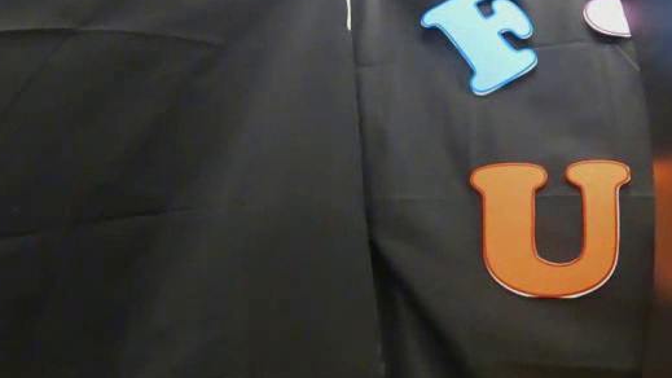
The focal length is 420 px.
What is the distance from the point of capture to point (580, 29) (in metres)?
0.72

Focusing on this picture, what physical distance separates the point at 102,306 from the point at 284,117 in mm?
540

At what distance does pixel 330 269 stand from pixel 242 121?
39.7cm

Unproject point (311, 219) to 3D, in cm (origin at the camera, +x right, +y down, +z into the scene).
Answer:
(-5.1, 7.0, 85.0)

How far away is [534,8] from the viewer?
78.5 centimetres

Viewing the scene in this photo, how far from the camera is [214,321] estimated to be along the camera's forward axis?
2.359 ft

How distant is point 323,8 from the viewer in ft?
3.13

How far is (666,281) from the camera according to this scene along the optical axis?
1.194ft

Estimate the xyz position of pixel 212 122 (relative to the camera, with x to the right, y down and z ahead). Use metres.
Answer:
(-0.241, -0.154, 0.773)

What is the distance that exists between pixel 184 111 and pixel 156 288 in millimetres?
368

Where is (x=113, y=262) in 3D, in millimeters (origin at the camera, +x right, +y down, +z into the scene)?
(-397, 120, 637)

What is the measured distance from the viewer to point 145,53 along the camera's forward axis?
0.69 m

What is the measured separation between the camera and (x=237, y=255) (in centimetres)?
76.2

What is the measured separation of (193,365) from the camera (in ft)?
2.23

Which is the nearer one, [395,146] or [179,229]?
[179,229]

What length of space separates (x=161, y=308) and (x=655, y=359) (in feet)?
2.62

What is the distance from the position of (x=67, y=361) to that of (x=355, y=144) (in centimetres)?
78.4

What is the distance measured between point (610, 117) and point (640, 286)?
0.39 metres

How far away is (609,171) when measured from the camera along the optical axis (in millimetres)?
660

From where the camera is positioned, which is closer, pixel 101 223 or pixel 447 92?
pixel 101 223
